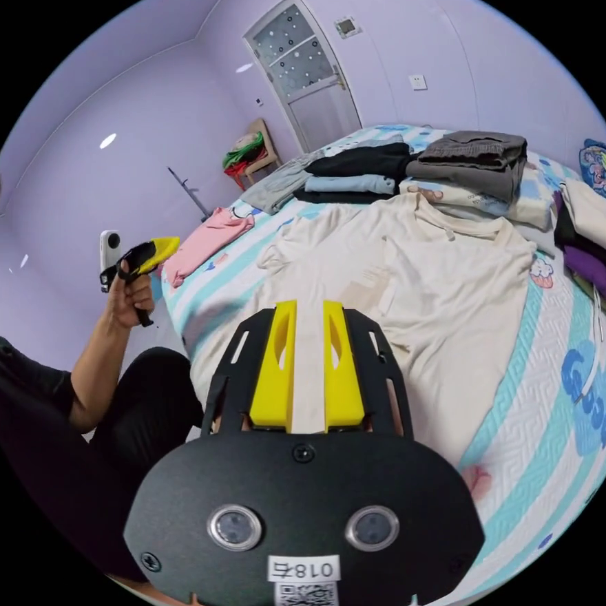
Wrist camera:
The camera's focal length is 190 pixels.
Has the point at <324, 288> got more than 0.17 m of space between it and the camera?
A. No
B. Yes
B.
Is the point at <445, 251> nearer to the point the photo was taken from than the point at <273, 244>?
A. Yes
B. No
A.
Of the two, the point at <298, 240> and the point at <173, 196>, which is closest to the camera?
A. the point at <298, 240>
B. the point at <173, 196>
A.
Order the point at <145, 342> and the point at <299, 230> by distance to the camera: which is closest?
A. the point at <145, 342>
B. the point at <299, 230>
B.
